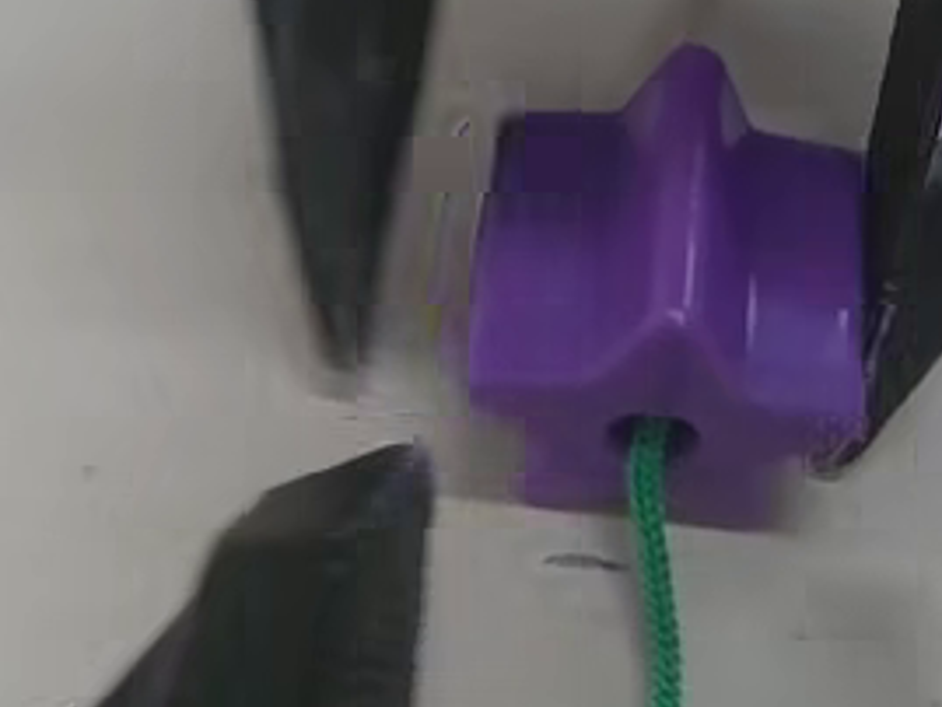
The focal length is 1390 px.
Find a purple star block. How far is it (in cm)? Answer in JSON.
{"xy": [670, 320], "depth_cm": 10.1}
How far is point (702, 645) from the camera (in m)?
0.12
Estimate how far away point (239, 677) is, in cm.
6.7
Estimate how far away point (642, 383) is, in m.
0.11
